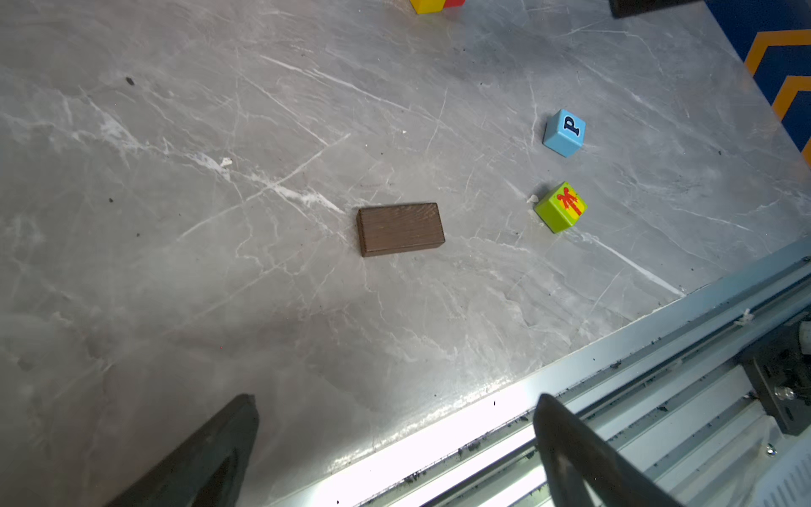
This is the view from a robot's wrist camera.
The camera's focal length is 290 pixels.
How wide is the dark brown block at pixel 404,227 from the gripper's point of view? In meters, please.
0.03 m
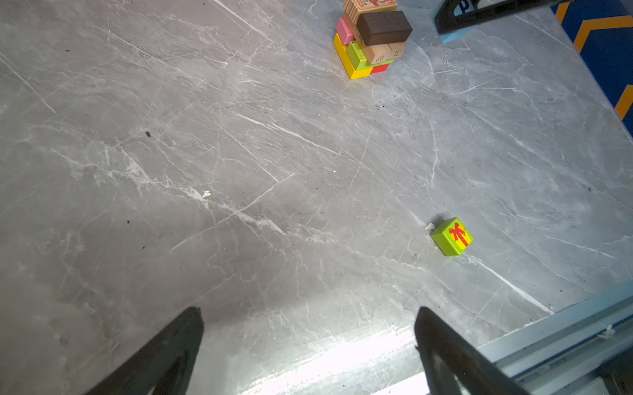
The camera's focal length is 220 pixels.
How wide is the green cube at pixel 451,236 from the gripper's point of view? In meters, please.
0.03 m
